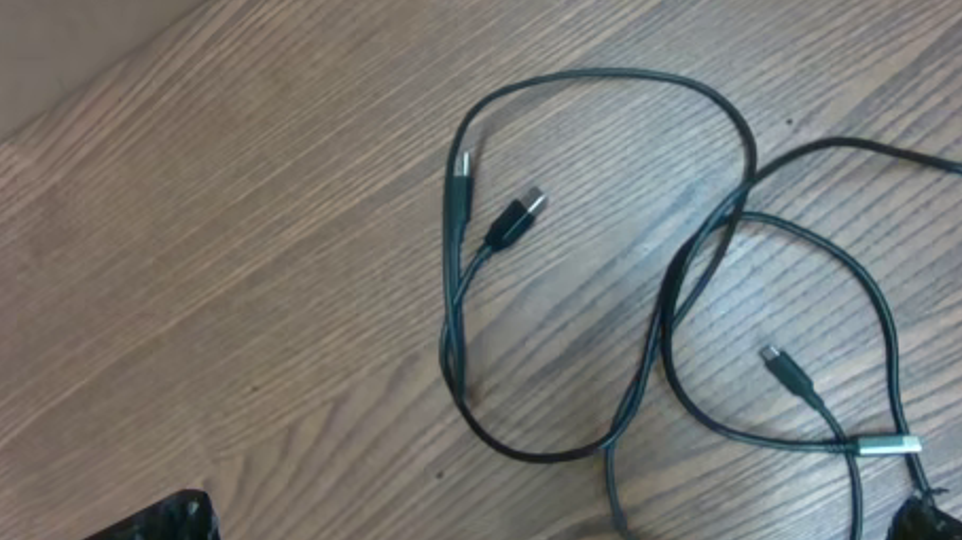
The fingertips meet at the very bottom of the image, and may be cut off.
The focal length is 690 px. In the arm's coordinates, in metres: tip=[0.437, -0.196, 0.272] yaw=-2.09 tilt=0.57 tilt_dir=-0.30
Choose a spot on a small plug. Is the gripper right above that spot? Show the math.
Small plug: at (524, 210)
Going straight down, the gripper lands at: (629, 401)
Offset right in the image ≈ -0.057 m
Offset up in the image ≈ 0.102 m
Image right, in the arm's axes = (cos(yaw), sin(yaw)) = (cos(-2.09), sin(-2.09)) = (-0.496, -0.868)
Image up, in the arm's axes = (-sin(yaw), cos(yaw)) = (0.868, -0.496)
Move = offset right × image right + offset up × image up = -0.057 × (-0.496, -0.868) + 0.102 × (0.868, -0.496) = (0.117, -0.001) m
Goal = tip + move = (0.437, -0.196) + (0.117, -0.001) = (0.554, -0.197) m
Distance to move = √(0.117² + (-0.001)²) = 0.117 m
Lined up (within 0.02 m)? 0.117 ≥ 0.02, so no
